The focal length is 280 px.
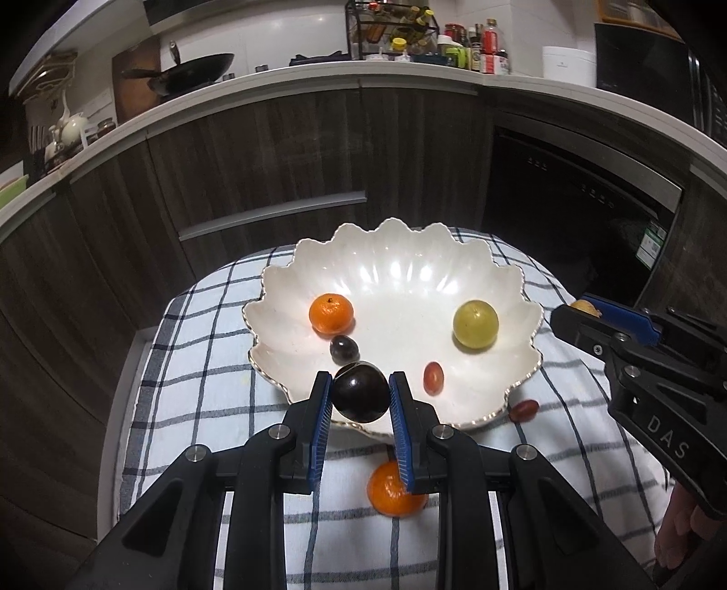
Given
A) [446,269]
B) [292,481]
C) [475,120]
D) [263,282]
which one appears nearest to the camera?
[292,481]

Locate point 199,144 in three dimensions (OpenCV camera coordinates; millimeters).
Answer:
(-419, -431, 547)

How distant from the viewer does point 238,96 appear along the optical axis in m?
0.492

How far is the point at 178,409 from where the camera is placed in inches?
9.17

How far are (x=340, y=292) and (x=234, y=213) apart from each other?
56.2 cm

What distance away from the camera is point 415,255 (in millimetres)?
351

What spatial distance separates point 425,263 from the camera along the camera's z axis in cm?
34.7

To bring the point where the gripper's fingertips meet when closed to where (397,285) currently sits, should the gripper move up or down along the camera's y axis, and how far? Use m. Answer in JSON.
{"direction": "up", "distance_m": 0.064}

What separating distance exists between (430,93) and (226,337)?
0.773m

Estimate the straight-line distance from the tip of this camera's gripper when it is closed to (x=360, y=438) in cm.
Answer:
11.7

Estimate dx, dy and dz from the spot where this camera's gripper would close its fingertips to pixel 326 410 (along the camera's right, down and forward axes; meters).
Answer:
(-0.012, 0.003, -0.032)

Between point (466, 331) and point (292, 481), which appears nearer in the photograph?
point (292, 481)

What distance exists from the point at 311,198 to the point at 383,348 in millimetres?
603

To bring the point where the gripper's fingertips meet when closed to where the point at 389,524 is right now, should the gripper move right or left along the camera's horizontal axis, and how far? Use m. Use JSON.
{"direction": "right", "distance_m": 0.022}

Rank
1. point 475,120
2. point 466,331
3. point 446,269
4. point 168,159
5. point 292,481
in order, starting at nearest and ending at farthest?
1. point 292,481
2. point 466,331
3. point 446,269
4. point 168,159
5. point 475,120

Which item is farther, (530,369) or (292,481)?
(530,369)

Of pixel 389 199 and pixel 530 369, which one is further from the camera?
pixel 389 199

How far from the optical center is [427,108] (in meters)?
0.614

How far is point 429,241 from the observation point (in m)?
0.345

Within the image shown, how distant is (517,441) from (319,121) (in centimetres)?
76.0

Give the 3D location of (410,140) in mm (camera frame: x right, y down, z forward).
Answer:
(143, -476, 677)

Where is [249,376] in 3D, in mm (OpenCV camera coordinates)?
(-115, 70, 267)

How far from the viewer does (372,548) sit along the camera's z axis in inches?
5.81

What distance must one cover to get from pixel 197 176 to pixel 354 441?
2.468 ft

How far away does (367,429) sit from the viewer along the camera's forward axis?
16.7 cm

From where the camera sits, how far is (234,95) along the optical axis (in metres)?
0.485
